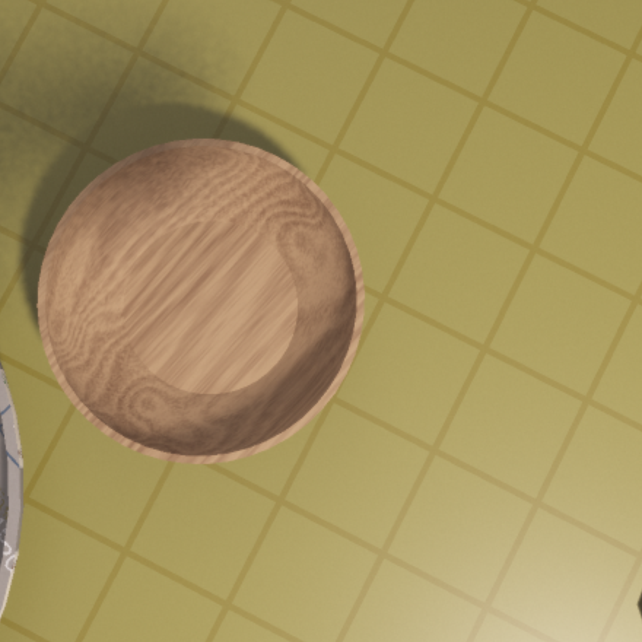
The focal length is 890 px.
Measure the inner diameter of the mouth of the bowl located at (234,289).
10.1 cm
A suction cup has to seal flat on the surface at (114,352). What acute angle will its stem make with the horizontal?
51°
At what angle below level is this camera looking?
85°
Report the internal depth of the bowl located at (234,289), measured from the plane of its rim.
2.4 cm
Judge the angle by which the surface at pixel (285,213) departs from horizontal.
44°
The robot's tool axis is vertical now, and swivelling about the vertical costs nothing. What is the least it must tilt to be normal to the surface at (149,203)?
43°
